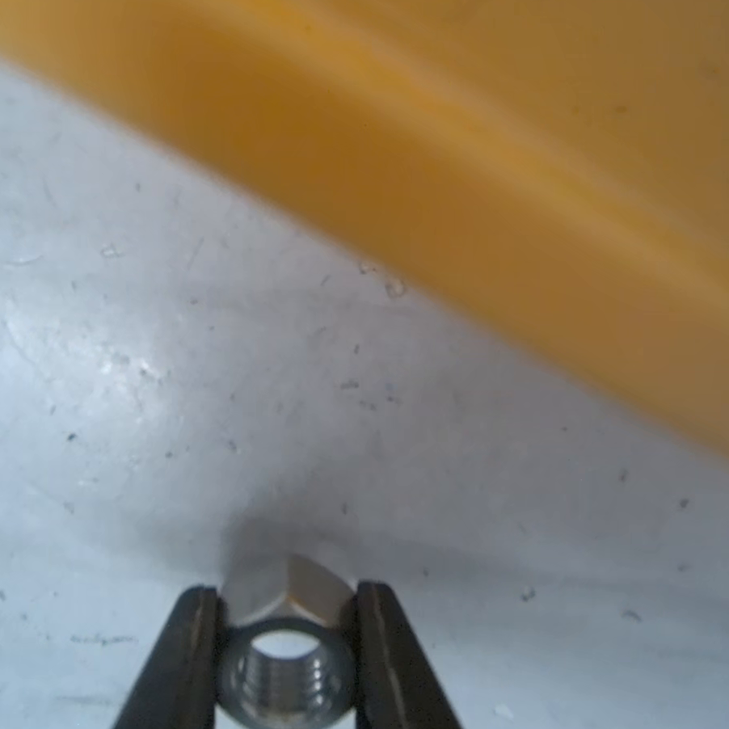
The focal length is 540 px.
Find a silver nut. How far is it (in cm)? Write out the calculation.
Location: (288, 661)
Edges: (223, 646), (349, 646)
Span in the image = 349 - 223 = 126 px
Physical span ~ 1.9 cm
Distance from the camera = focal length * physical span / span in the image = 540 * 1.9 / 126 = 8.1 cm
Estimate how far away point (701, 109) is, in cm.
7.9
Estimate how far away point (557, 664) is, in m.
0.107
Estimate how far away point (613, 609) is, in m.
0.103
